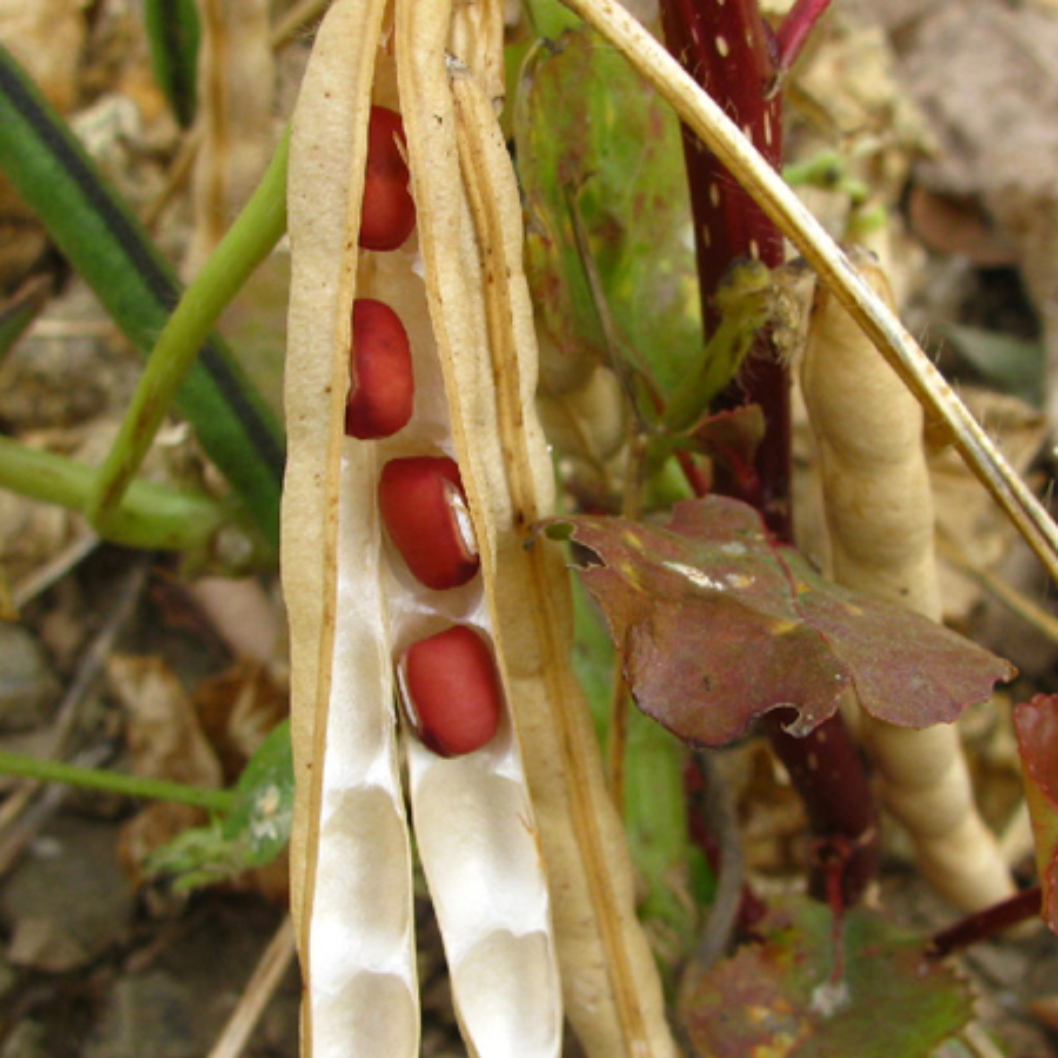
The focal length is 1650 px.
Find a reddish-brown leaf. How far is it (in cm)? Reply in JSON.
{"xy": [765, 628], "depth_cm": 8.3}
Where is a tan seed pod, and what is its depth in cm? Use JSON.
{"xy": [894, 574], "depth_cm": 10.0}
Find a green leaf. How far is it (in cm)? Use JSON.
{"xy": [607, 215], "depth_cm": 10.6}
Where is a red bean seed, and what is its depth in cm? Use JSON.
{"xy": [386, 184], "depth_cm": 8.2}
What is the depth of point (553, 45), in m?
0.096
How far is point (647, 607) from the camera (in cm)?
8.3
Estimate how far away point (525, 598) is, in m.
0.088
